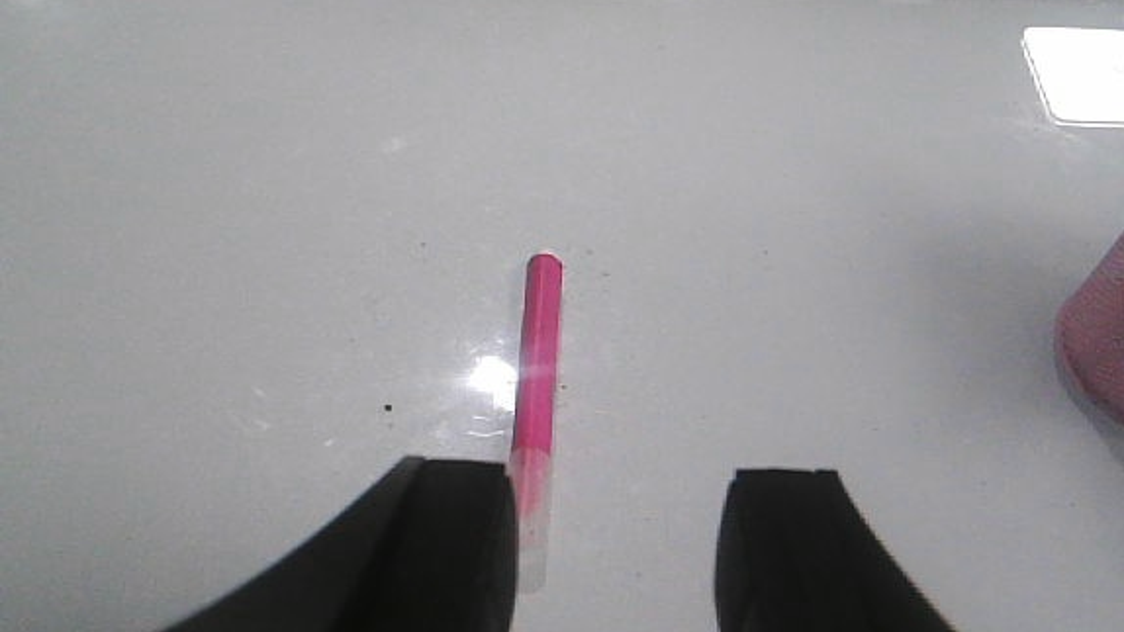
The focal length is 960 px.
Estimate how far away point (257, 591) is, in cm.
8.6
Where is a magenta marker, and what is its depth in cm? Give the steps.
Position in the image: (541, 312)
Endpoints: (523, 589), (543, 253)
Apparent size = √((543 − 523)² + (589 − 253)²) = 337 px
True size ≈ 14.0 cm
Distance = focal length × true size ÷ apparent size = 960 × 14.0 ÷ 337 = 39.9 cm
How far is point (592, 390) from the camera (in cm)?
39.0
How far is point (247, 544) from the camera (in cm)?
34.3
